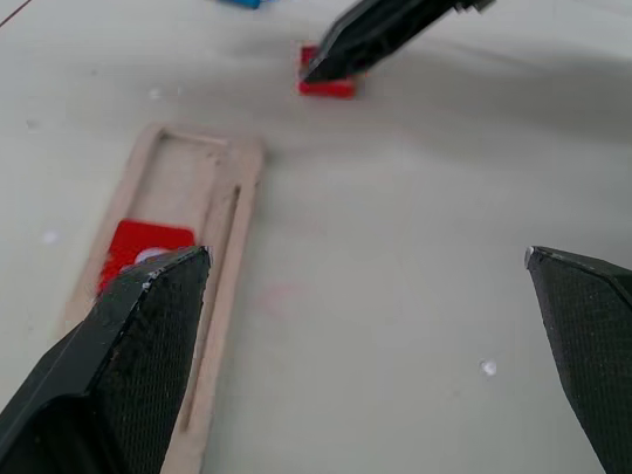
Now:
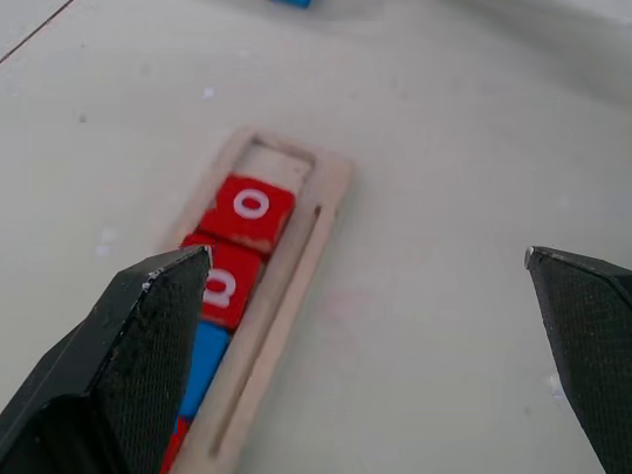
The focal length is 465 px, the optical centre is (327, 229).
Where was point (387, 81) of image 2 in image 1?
hidden
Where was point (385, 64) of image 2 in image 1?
hidden
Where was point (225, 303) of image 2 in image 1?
hidden
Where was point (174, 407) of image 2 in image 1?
on the gripper
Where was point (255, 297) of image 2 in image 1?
hidden
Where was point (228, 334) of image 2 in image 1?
hidden
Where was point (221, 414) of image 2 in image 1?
hidden
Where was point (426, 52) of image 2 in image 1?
hidden
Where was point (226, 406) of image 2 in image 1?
hidden
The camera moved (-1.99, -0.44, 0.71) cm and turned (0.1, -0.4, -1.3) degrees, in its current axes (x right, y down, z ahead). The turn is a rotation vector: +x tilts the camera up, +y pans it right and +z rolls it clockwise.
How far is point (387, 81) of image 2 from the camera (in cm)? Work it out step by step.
Same point in image 1: hidden, so can't triangulate
Depth by eye ≈ 26.3 cm
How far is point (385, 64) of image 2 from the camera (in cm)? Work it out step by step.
Same point in image 1: hidden, so can't triangulate
Depth by eye ≈ 27.0 cm
